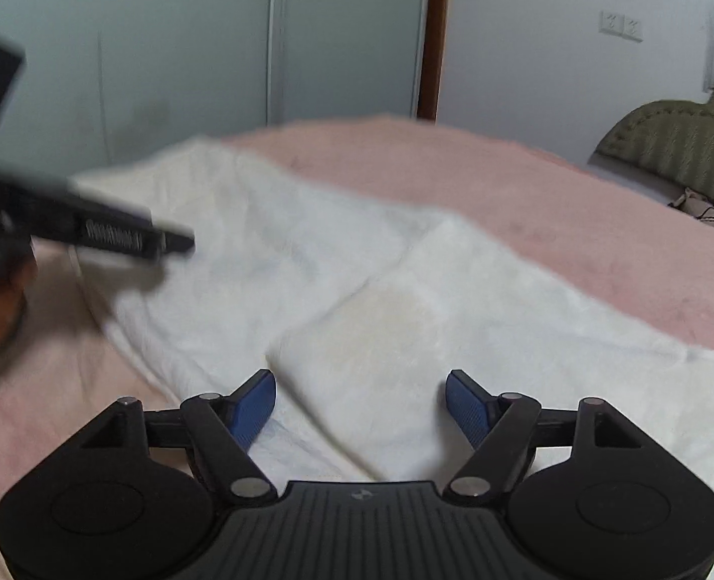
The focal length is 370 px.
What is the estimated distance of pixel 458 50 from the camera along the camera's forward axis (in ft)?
4.401

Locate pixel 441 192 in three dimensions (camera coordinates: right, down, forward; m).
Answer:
(0.097, -0.112, 0.411)

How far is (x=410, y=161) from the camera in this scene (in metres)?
0.493

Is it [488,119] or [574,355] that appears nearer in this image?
[574,355]

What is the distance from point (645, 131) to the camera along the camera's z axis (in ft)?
3.142

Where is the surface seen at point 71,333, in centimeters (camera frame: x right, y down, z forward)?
(-17.1, 2.6, 17.4)

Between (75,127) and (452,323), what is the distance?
0.790 meters

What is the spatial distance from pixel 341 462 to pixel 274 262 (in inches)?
5.83

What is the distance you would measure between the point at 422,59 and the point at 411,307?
5.273ft

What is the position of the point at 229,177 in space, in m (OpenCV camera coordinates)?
(-0.129, -0.113, 0.348)

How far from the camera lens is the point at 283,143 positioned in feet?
1.696

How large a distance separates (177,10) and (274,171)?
642mm

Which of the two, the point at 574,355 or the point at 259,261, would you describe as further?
the point at 259,261

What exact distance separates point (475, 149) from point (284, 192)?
15.89 inches

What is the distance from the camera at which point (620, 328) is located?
20.5 cm

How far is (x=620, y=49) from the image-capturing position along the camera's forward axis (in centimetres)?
90.2

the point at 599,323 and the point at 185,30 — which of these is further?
the point at 185,30

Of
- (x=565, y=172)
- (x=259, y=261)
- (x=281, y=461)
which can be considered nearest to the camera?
(x=281, y=461)

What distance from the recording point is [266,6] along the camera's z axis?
2.480 ft

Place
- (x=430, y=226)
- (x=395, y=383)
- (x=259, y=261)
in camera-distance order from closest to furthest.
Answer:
1. (x=395, y=383)
2. (x=259, y=261)
3. (x=430, y=226)

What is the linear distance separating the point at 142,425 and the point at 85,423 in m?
0.095

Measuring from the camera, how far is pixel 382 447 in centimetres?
13.7

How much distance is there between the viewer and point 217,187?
339 millimetres
